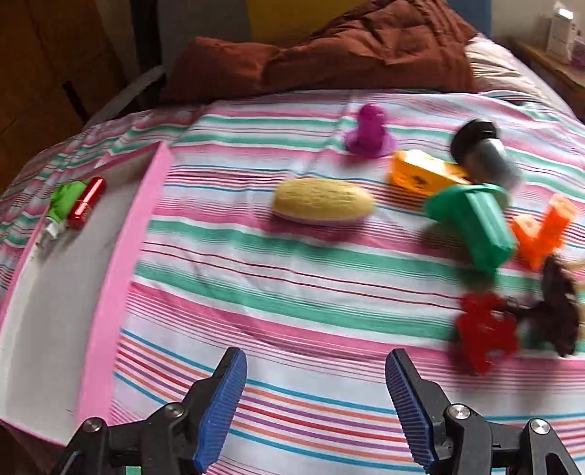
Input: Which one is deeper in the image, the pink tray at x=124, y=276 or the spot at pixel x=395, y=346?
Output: The pink tray at x=124, y=276.
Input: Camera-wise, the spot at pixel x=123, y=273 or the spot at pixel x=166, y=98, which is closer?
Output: The spot at pixel x=123, y=273.
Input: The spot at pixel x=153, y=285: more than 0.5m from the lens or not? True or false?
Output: False.
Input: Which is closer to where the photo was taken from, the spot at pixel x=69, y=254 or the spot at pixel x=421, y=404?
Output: The spot at pixel x=421, y=404.
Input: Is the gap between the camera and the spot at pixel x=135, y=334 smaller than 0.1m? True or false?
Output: False.
